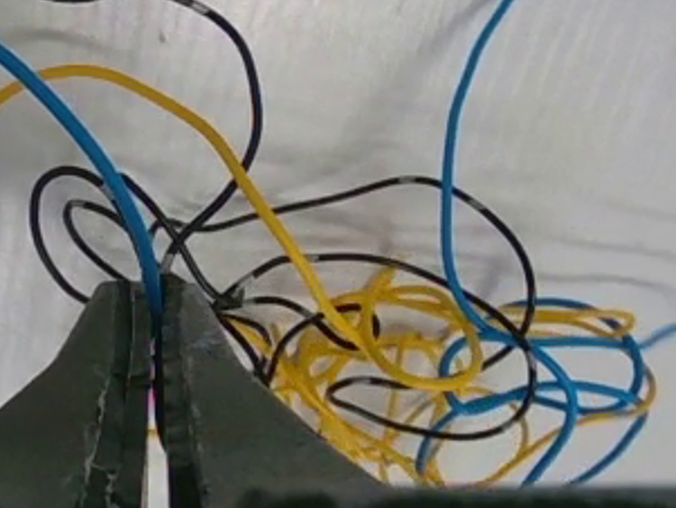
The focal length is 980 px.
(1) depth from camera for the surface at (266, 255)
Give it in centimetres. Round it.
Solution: 20 centimetres
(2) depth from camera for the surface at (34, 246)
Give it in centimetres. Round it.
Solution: 18 centimetres
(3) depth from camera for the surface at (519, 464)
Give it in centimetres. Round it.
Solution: 25 centimetres
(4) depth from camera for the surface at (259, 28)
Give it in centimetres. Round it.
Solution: 18 centimetres
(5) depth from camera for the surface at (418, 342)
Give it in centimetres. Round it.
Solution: 22 centimetres
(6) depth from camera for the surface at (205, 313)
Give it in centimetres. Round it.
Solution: 13 centimetres
